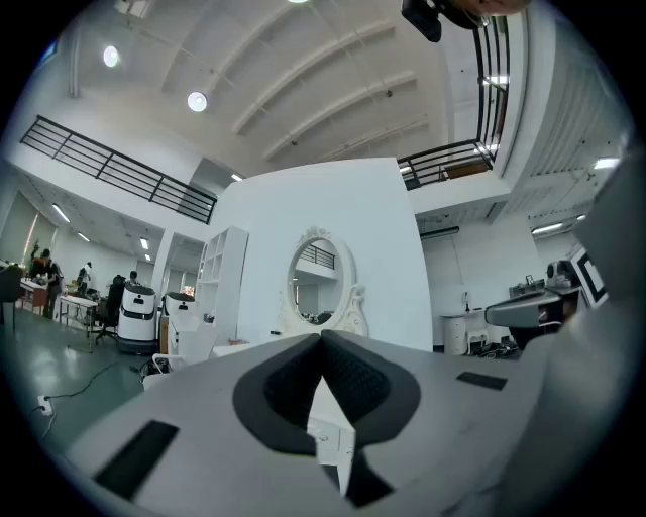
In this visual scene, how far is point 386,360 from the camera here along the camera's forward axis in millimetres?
63

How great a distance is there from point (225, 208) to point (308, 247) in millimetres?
2563

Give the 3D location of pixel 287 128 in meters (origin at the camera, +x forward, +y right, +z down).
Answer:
(4.037, -1.098, -4.104)

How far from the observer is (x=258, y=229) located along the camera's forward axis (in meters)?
1.625

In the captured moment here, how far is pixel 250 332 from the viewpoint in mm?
1249

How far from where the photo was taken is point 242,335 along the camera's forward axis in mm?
1309

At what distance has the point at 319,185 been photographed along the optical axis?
4.139 feet

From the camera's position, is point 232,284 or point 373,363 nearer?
point 373,363

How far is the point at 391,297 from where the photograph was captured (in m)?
0.718

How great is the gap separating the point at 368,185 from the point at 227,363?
1123mm

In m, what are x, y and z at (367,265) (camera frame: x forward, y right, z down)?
(0.836, 0.264, 0.056)

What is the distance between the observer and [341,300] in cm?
80.2

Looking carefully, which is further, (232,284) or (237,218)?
(237,218)

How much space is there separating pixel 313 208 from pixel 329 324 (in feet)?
2.901

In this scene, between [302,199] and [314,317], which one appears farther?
[302,199]

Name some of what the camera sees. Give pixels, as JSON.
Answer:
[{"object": "mirror", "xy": [321, 278]}]

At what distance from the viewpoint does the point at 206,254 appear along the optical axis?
1.849m

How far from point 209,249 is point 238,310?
3.383ft
